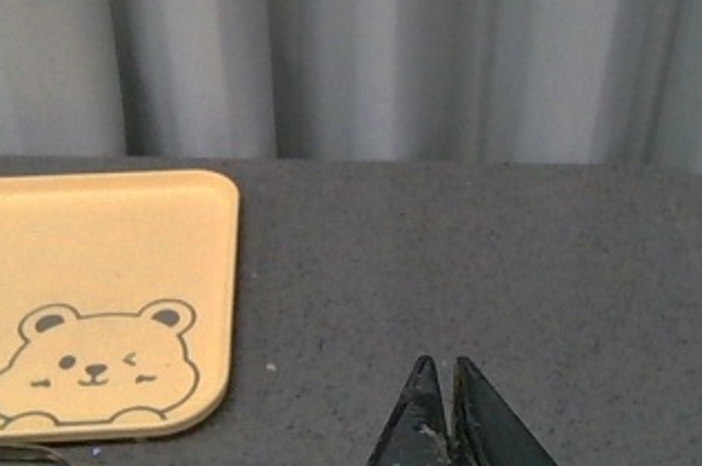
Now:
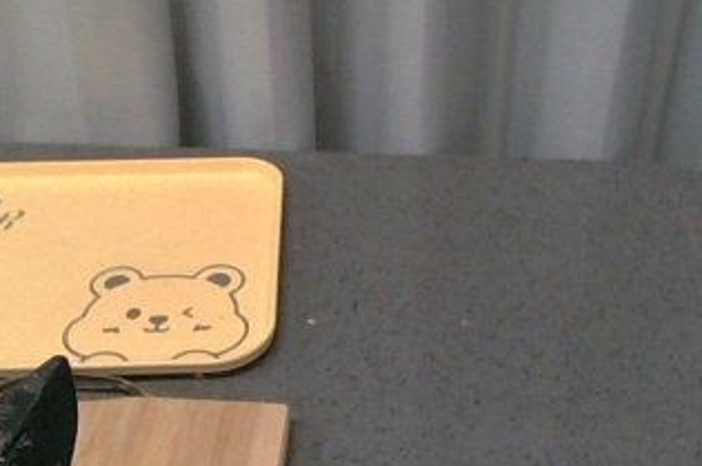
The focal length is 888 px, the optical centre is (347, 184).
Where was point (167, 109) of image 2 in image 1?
[110, 114]
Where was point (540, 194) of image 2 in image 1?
[524, 205]
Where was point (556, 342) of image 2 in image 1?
[548, 386]
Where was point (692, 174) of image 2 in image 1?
[688, 178]
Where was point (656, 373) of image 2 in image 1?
[662, 422]
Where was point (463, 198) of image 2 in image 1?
[439, 212]
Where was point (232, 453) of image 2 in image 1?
out of view
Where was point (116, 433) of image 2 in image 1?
out of view
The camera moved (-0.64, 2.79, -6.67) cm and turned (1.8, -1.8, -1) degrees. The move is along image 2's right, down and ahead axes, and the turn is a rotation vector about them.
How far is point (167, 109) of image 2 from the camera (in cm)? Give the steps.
In image 1: (110, 114)
Lens distortion: small
Without the rotation = (110, 114) rotated by (-1.8, 1.8, 1) degrees = (141, 139)
Parallax in y = 139 - 109 = 30 px
Pixels from centre = 139 - 184 = -45 px
Depth = (focal length · move down - pixels from centre · move ahead) / parallax = (888 · 2.79 - (-45) · (-6.67)) / 30 = (2477.52 - 300.15) / 30 = 2177.37 / 30 = 72.6 cm
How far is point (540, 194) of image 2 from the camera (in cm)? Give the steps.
In image 1: (524, 205)
Lens distortion: small
Without the rotation = (524, 205) rotated by (-1.8, 1.8, 1) degrees = (553, 237)
Parallax in y = 237 - 194 = 43 px
Pixels from centre = 237 - 184 = 53 px
Depth = (focal length · move down - pixels from centre · move ahead) / parallax = (888 · 2.79 - 53 · (-6.67)) / 43 = (2477.52 - (-353.51)) / 43 = 2831.03 / 43 = 65.8 cm
